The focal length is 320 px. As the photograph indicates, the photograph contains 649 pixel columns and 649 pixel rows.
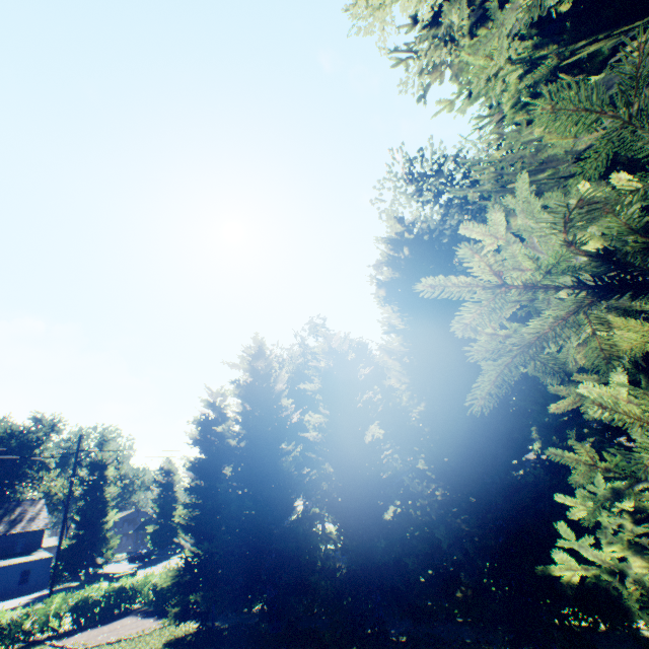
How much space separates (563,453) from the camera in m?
4.82

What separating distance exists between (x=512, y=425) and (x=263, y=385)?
12.1 m

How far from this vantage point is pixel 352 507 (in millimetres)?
11977

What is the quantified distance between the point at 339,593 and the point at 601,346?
42.9 feet

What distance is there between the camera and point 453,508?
38.0ft

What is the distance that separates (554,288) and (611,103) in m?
3.99

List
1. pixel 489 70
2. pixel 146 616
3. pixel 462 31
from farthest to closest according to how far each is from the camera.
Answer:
pixel 146 616, pixel 462 31, pixel 489 70

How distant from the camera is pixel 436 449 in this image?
445 inches

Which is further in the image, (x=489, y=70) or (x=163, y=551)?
(x=163, y=551)

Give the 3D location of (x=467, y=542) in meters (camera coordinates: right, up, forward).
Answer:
(3.71, -5.62, 8.38)

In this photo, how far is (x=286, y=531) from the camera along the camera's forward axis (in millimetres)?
16250

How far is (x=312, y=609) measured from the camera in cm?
1510

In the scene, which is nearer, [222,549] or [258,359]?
[222,549]

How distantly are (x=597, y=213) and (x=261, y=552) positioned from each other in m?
18.0

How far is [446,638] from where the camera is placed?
11109 mm

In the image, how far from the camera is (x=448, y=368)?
1162 cm

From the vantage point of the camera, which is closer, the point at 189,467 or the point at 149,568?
the point at 189,467

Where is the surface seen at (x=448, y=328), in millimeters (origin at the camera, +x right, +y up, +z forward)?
(4570, -131, 11938)

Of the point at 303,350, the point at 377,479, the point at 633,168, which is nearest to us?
the point at 633,168

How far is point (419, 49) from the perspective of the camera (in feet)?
27.1

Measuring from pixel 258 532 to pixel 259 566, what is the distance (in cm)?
160

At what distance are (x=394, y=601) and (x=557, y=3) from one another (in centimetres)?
1551

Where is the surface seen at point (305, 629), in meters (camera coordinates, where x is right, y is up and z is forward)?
(-0.81, -13.10, 13.95)
